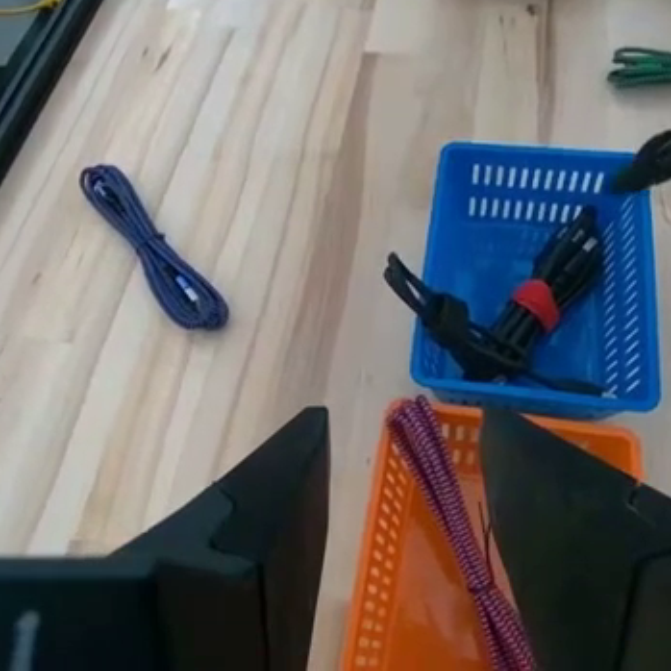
To face the orange basket at x=410, y=571 head-on, the hand should translate 1.8 centimeters right and 16.0 centimeters down.
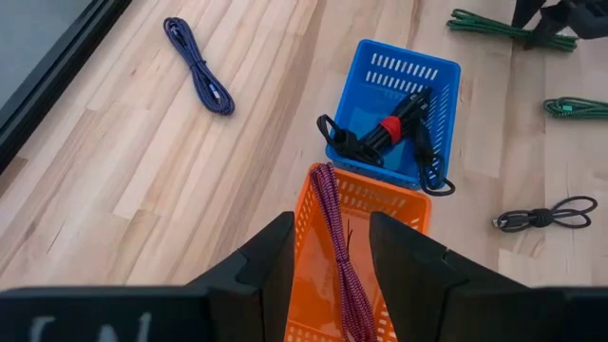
To face the blue basket at x=408, y=58 head-on, the hand should translate 10.3 centimeters right and 6.0 centimeters up.
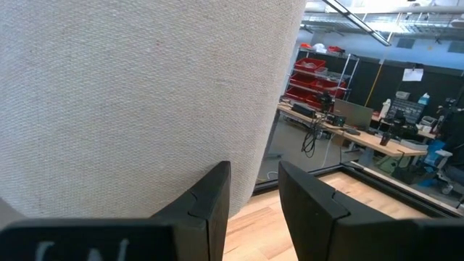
To face the white lamp shade at x=131, y=94 head-on, the hand should translate 5.1 centimeters left and 3.8 centimeters up.
